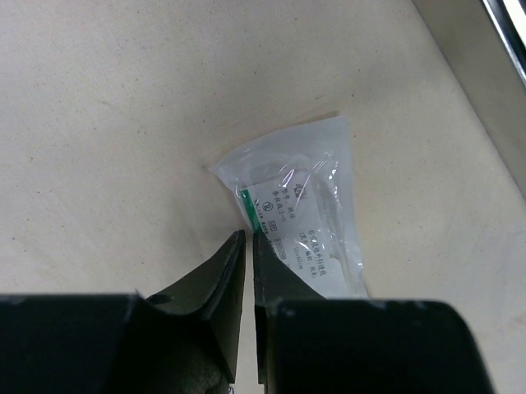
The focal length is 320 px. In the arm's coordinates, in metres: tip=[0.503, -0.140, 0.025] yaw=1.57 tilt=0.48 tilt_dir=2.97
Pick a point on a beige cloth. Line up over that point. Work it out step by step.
Beige cloth: pixel (107, 123)
Where the gripper would land: (250, 233)
Offset right in the image ~ -0.056 m
Offset up in the image ~ 0.052 m
Image right, in the arm's axes = (cos(yaw), sin(yaw)) = (cos(1.57), sin(1.57)) = (0.001, 1.000)
Image up, in the arm's axes = (-sin(yaw), cos(yaw)) = (-1.000, 0.001)
Move = offset right * image right + offset up * image up = -0.056 * (0.001, 1.000) + 0.052 * (-1.000, 0.001) = (-0.052, -0.056) m
Goal = tip + move = (0.503, -0.140) + (-0.052, -0.056) = (0.451, -0.196) m
Length of the move = sqrt((-0.052)**2 + (-0.056)**2) = 0.076 m
Lined up to begin with (within 0.02 m)? 0.076 >= 0.02, so no
